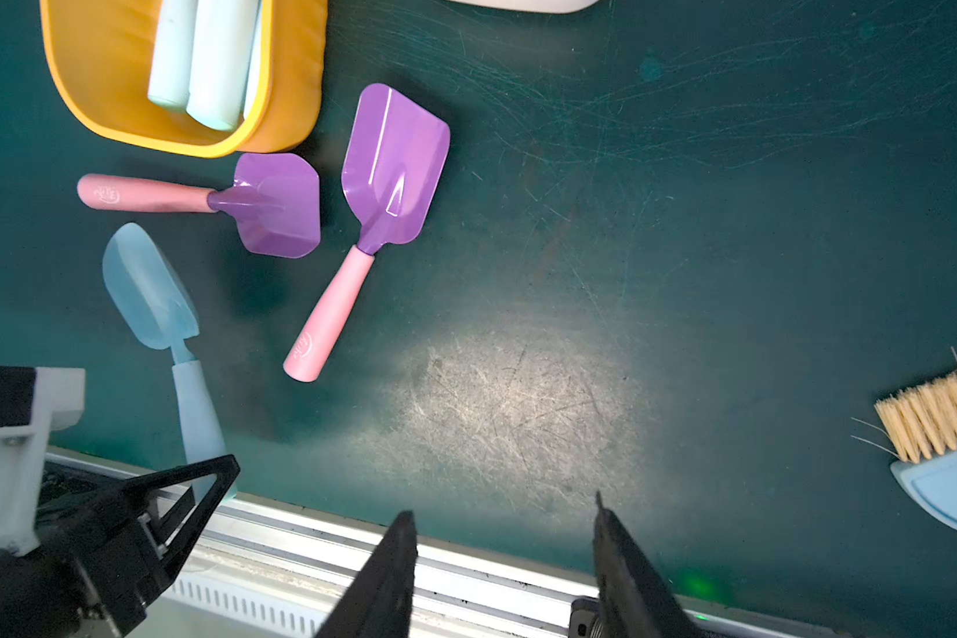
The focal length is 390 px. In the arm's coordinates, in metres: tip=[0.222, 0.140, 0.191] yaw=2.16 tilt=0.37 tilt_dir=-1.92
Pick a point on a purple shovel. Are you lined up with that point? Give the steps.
Purple shovel: pixel (270, 199)
Where the gripper would land: (558, 351)
Gap right in the picture ≈ -0.214 m
Gap up in the picture ≈ 0.099 m
Picture right, in the arm's axes = (cos(yaw), sin(yaw)) = (cos(2.16), sin(2.16)) = (-0.556, 0.831)
Picture up, in the arm's axes = (-sin(yaw), cos(yaw)) = (-0.831, -0.556)
Move = gap right × picture right + gap up × picture up = -0.214 × (-0.556, 0.831) + 0.099 × (-0.831, -0.556) = (0.037, -0.233) m
Goal = tip + move = (0.222, 0.140) + (0.037, -0.233) = (0.259, -0.093) m
Distance to move = √(0.037² + (-0.233)²) = 0.236 m
Lined up (within 0.02 m)? 0.236 ≥ 0.02, so no
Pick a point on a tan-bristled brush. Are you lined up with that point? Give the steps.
Tan-bristled brush: pixel (920, 426)
Where the gripper would land: (558, 351)
Gap right in the picture ≈ 0.210 m
Gap up in the picture ≈ -0.029 m
Picture right, in the arm's axes = (cos(yaw), sin(yaw)) = (cos(2.16), sin(2.16)) = (-0.556, 0.831)
Picture up, in the arm's axes = (-sin(yaw), cos(yaw)) = (-0.831, -0.556)
Move = gap right × picture right + gap up × picture up = 0.210 × (-0.556, 0.831) + (-0.029) × (-0.831, -0.556) = (-0.093, 0.191) m
Goal = tip + move = (0.222, 0.140) + (-0.093, 0.191) = (0.129, 0.331) m
Distance to move = √((-0.093)² + 0.191²) = 0.212 m
Lined up (within 0.02 m)? 0.212 ≥ 0.02, so no
